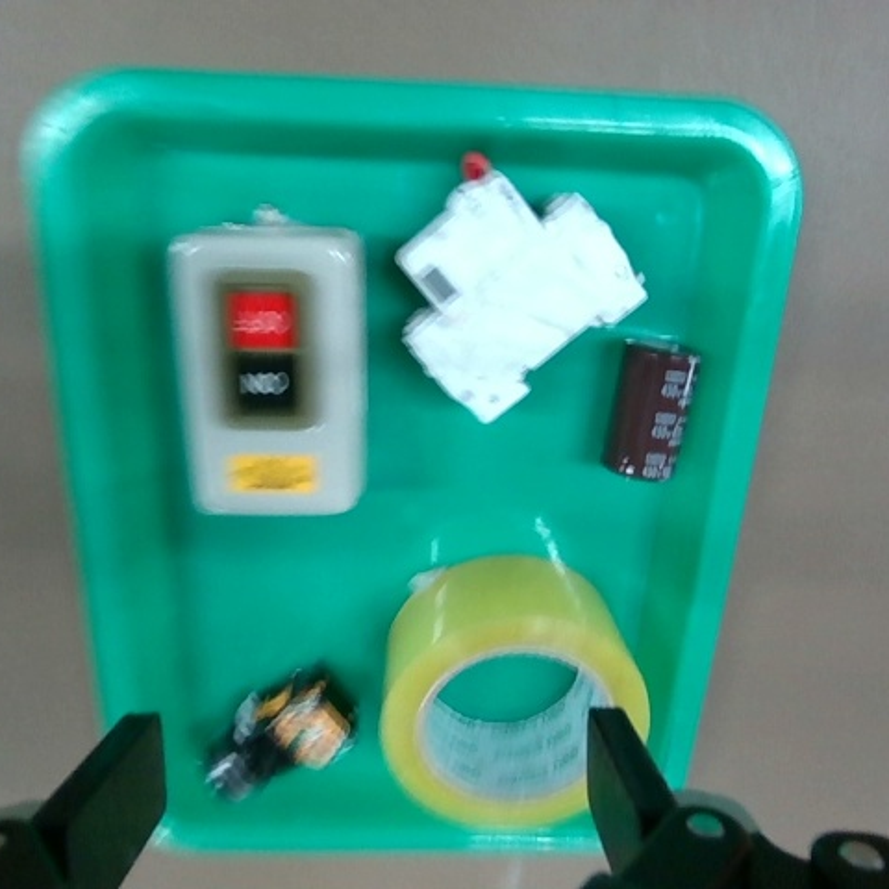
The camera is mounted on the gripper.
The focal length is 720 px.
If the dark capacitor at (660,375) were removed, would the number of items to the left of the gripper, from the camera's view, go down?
no
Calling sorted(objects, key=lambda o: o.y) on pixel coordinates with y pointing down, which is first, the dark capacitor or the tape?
the dark capacitor
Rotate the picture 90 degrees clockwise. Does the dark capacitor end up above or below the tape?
below
